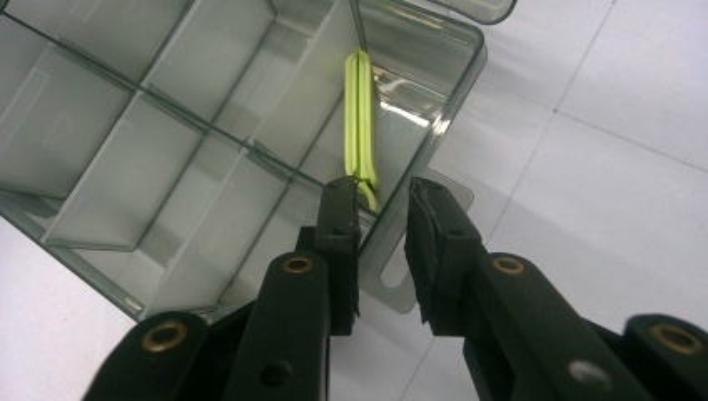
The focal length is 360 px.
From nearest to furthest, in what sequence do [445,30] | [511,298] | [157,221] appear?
1. [511,298]
2. [445,30]
3. [157,221]

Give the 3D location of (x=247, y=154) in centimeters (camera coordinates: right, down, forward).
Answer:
(-3.3, -1.5, 11.5)

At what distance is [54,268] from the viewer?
17.0 cm

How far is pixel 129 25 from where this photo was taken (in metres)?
0.161

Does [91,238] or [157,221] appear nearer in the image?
[91,238]

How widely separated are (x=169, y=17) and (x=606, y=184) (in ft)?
0.678

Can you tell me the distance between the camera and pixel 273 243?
0.149 meters

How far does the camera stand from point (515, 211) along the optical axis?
135 millimetres

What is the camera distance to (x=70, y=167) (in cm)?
16.8

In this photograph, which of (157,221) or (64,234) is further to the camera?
(157,221)

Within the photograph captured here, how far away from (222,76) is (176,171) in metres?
0.047

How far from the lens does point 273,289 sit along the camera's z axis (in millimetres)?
64

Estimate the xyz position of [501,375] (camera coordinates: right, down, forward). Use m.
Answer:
(0.025, 0.030, 0.061)

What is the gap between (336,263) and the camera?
7.7 centimetres

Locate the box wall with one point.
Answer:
(455, 92)

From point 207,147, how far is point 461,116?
0.111 m

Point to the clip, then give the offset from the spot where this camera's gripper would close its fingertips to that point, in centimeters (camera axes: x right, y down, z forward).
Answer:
(361, 109), offset (-0.6, -4.1, 2.7)

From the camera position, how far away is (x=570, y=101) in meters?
0.139

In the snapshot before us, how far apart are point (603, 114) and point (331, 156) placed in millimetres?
106
